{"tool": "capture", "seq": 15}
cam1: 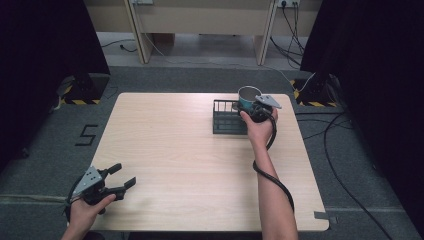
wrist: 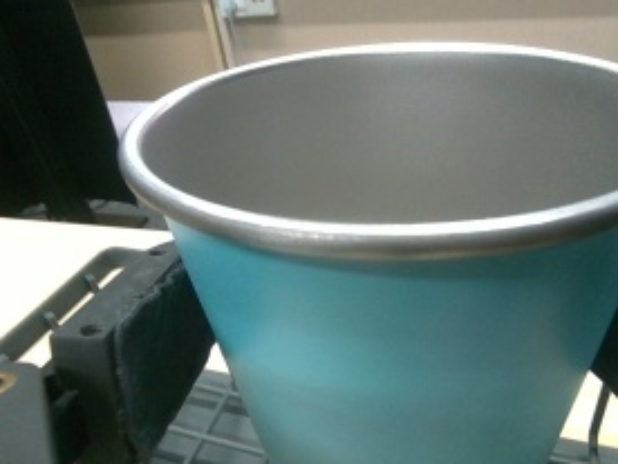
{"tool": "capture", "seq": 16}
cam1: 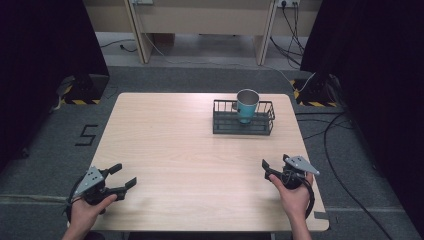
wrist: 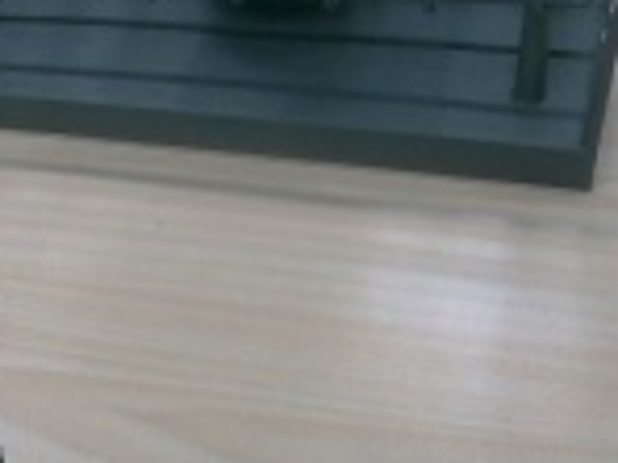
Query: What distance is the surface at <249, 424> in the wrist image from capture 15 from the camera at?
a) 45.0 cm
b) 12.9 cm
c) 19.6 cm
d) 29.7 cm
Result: c
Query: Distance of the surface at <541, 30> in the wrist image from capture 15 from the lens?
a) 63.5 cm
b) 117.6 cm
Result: b
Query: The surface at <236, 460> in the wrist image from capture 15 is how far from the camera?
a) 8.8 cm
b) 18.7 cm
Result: b
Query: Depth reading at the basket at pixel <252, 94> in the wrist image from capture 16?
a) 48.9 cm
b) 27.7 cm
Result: b
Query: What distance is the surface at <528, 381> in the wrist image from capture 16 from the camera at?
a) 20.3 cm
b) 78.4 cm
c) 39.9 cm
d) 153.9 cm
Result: a
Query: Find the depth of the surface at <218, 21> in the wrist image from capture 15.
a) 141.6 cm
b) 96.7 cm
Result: a
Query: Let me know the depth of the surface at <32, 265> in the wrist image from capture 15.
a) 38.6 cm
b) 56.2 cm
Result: a
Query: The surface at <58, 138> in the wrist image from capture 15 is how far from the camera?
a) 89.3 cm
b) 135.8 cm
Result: b
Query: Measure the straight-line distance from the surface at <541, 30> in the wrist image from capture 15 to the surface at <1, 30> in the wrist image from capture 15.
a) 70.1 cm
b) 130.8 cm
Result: b
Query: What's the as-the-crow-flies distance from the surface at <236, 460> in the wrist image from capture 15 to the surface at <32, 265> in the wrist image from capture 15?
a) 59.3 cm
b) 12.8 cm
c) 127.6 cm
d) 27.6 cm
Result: d
